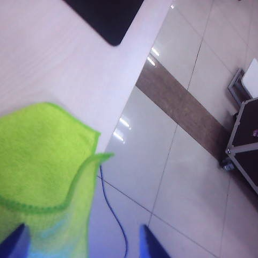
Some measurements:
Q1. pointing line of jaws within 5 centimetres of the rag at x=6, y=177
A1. No.

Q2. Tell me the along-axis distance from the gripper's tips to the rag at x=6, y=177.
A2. That'd be 10 centimetres.

